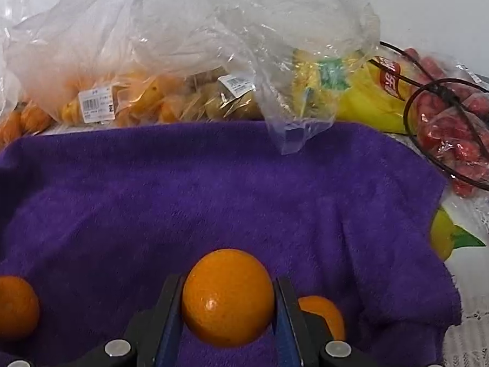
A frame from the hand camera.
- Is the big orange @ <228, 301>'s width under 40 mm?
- yes
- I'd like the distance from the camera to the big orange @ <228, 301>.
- 98 mm
